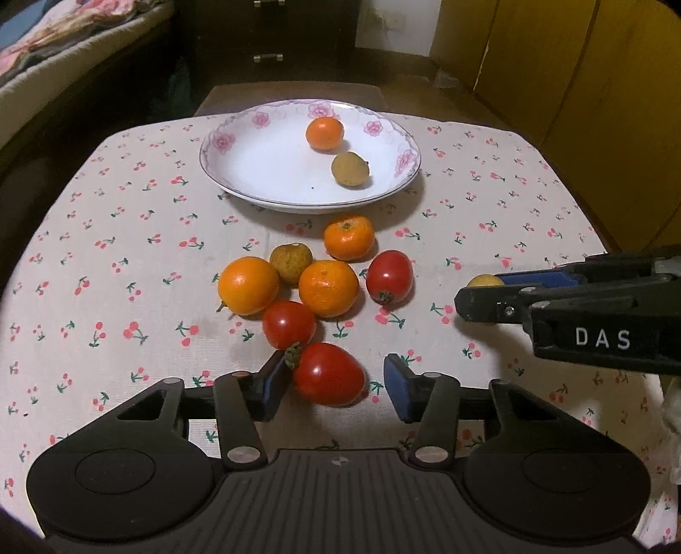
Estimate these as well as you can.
Input: In the camera view, which way is the cloth at pixel x=107, y=238 from the oranges: left or right?
Output: left
Input: Which horizontal direction in the frame leads the brown fruit at pixel x=350, y=168 to the cloth at pixel x=107, y=238?
Output: left
Input: Is the 1cm opening of the gripper too small for the brown fruit at pixel x=350, y=168? Write 1 for yes and 0 for no.
Output: 1
Input: From the viewpoint of the camera, is the plate at pixel x=238, y=170 to the right or left of the brown fruit at pixel x=350, y=168?
Output: left
Input: In the image, does the oranges appear up or down from the brown fruit at pixel x=350, y=168?
Output: down
Input: Toward the plate at pixel x=238, y=170 in the image: is the oranges moved up or down?
Output: up
Input: Which way across the photo must the cloth at pixel x=107, y=238 be dragged so that it reaches the brownish fruit at pixel x=291, y=262? Answer right or left.
Output: right
Input: Considering only the image's vertical axis, to reach the plate at pixel x=238, y=170, which way does the brownish fruit at pixel x=291, y=262 need to move?
Output: up
